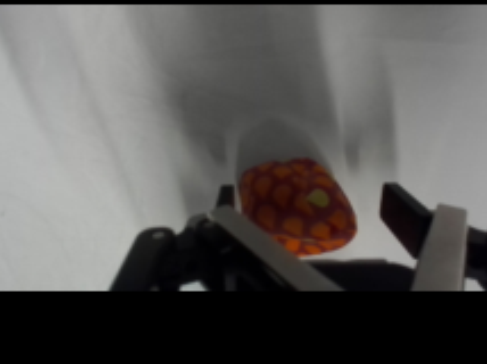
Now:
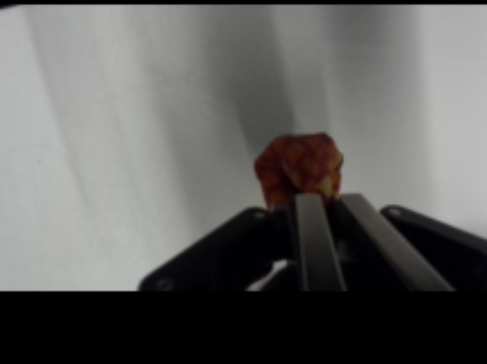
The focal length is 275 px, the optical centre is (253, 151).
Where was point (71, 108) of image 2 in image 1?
[32, 147]
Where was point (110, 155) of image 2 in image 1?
[90, 204]
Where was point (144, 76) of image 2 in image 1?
[123, 101]
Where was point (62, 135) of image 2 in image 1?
[26, 181]
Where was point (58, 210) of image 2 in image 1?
[36, 267]
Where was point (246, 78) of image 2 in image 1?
[265, 98]
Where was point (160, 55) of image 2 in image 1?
[142, 72]
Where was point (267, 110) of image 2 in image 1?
[294, 140]
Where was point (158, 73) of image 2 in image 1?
[141, 97]
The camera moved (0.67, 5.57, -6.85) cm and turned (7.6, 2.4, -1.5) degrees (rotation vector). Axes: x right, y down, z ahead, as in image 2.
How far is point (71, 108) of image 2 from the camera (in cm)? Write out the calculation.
Match in image 1: (32, 147)
Lens distortion: small
Without the rotation = (32, 147) rotated by (-7.6, -2.4, 1.5) degrees = (11, 178)
Parallax in y = 178 - 108 = 70 px
Pixels from centre = 178 - 151 = 27 px
Depth = (focal length * move down - pixels from centre * move ahead) / parallax = (275 * 5.57 - 27 * (-6.85)) / 70 = (1531.75 - (-184.95)) / 70 = 1716.7 / 70 = 24.5 cm
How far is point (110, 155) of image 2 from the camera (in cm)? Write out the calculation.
Match in image 1: (90, 204)
Lens distortion: small
Without the rotation = (90, 204) rotated by (-7.6, -2.4, 1.5) degrees = (66, 240)
Parallax in y = 240 - 155 = 85 px
Pixels from centre = 240 - 151 = 89 px
Depth = (focal length * move down - pixels from centre * move ahead) / parallax = (275 * 5.57 - 89 * (-6.85)) / 85 = (1531.75 - (-609.65)) / 85 = 2141.4 / 85 = 25.2 cm
